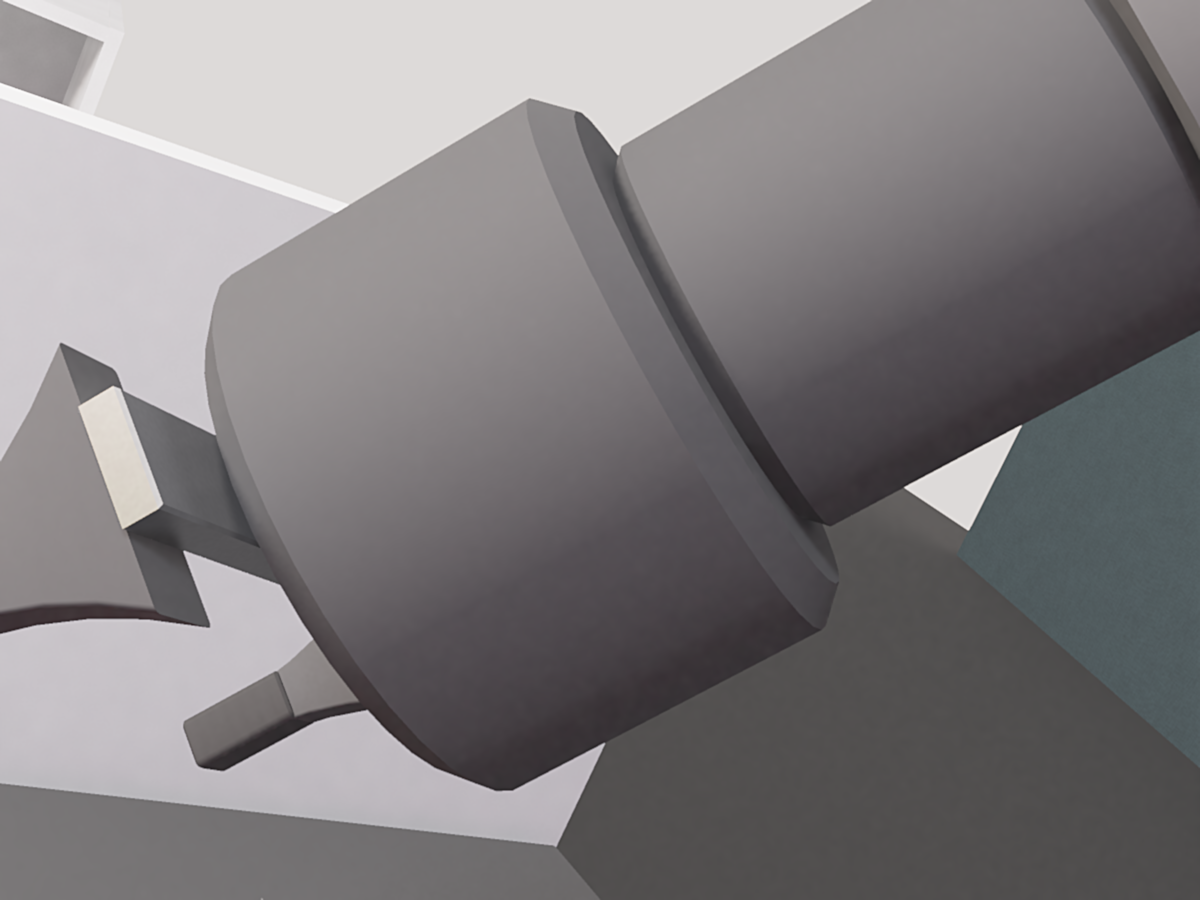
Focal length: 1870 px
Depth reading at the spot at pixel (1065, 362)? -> Looks like 23.8 centimeters.
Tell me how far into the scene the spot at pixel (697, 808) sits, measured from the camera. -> Somewhere near 250.8 centimeters.
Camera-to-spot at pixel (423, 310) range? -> 23.1 centimeters, roughly.
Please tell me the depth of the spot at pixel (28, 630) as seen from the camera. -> Close to 48.0 centimeters.
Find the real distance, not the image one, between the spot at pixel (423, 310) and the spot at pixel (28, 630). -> That's roughly 28.6 centimeters.
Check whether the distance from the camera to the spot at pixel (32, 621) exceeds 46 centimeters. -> No
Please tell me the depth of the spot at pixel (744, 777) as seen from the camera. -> The spot at pixel (744, 777) sits about 270.2 centimeters away.
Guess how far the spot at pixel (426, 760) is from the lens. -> About 24.9 centimeters.
